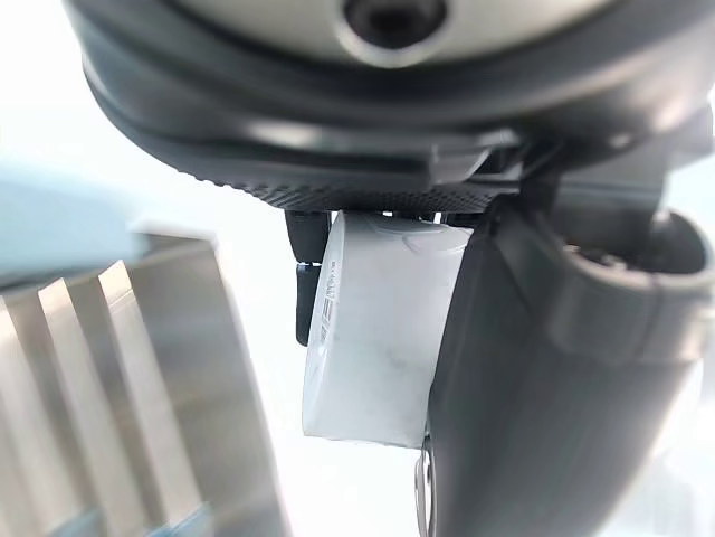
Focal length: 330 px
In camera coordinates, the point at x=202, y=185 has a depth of 33.4 cm.
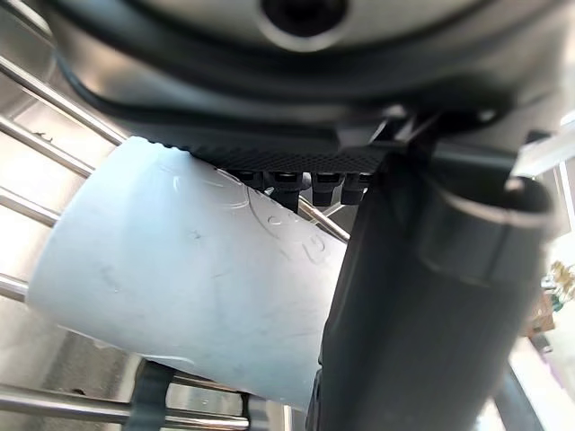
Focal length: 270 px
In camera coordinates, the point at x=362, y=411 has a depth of 5.9 cm.
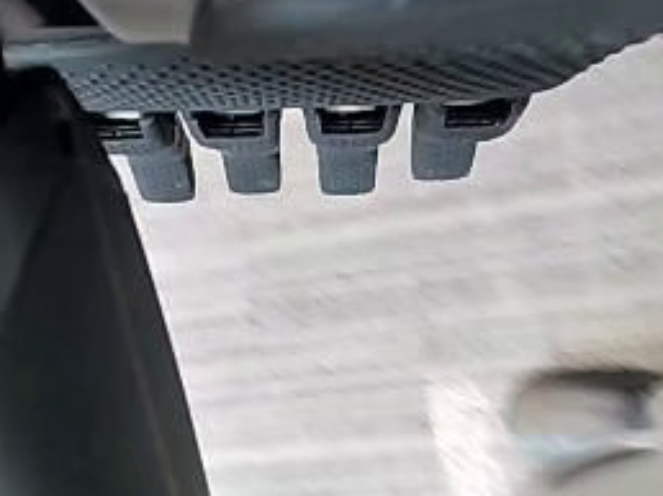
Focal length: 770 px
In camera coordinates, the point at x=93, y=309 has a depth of 6.3 cm.
